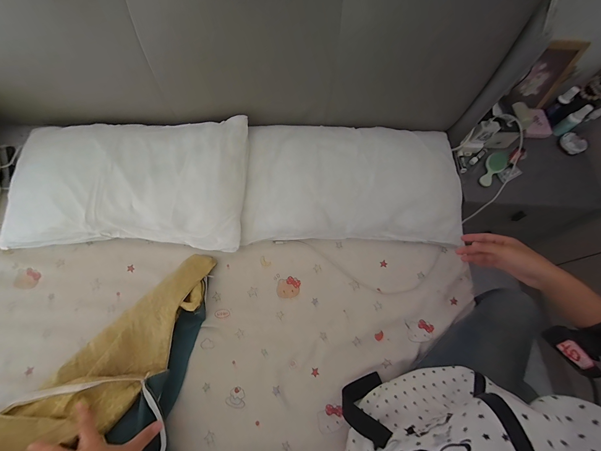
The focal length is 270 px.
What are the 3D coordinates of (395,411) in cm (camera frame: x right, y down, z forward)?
(15.4, 30.2, 43.6)

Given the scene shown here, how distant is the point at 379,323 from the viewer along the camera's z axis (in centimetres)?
58.1

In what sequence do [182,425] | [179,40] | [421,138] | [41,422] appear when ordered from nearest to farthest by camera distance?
1. [41,422]
2. [182,425]
3. [179,40]
4. [421,138]

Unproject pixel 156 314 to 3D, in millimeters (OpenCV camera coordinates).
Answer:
(-277, 171, 517)

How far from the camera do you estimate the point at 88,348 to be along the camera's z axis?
51.6 cm

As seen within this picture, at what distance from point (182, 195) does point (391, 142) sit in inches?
18.87

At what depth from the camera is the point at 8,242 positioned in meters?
0.597

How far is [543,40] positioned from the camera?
1.616 feet

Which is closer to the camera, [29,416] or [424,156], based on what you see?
[29,416]

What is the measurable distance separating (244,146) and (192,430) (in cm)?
57.9

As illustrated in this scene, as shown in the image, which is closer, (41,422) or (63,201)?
(41,422)

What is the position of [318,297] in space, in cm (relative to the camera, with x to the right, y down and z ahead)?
(4.1, 16.2, 60.1)

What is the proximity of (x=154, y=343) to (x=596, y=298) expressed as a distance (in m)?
0.717

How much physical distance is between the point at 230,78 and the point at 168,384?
26.21 inches

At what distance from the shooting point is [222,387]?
53.1 centimetres

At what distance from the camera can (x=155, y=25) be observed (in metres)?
0.521

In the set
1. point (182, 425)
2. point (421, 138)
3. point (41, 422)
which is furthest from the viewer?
point (421, 138)

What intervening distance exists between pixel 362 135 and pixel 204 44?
0.395m

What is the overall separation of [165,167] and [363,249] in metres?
0.487

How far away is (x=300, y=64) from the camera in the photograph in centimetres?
58.3

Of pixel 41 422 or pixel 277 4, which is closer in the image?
pixel 41 422

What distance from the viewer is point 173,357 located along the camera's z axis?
53.7 centimetres

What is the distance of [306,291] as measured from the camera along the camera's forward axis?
0.606 meters
